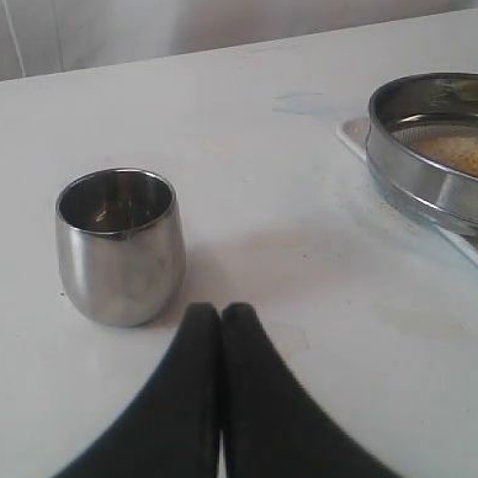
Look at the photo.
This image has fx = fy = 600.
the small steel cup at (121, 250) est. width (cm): 7.0
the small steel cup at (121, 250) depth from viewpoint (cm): 31.5
